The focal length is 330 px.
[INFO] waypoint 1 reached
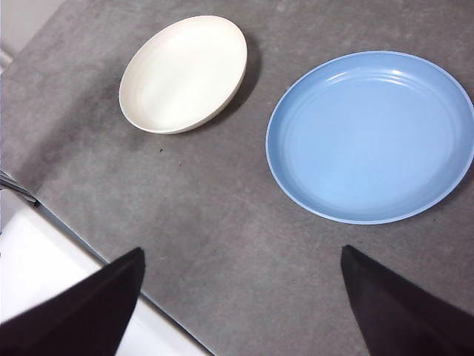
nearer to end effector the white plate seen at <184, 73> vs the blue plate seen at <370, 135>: The blue plate
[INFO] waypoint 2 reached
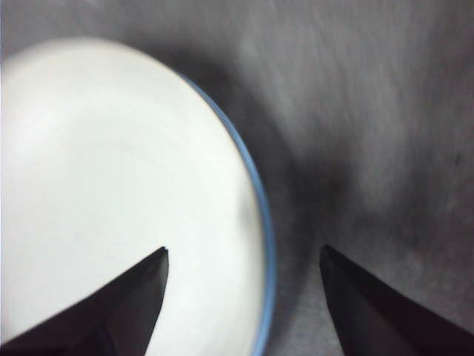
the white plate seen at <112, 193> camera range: 19.1 centimeters
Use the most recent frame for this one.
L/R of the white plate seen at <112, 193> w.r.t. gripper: Left
